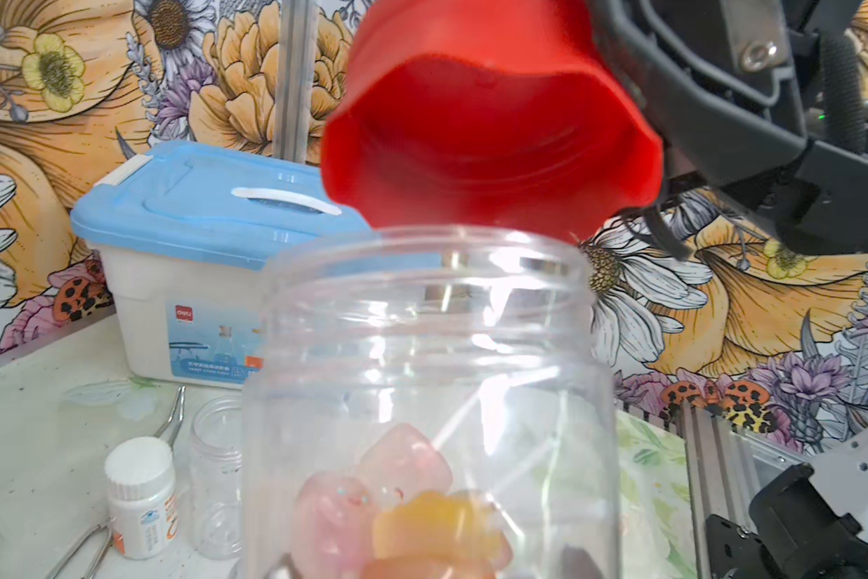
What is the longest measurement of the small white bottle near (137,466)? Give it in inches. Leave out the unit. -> 3.5
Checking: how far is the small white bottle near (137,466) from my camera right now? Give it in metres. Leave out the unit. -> 0.336
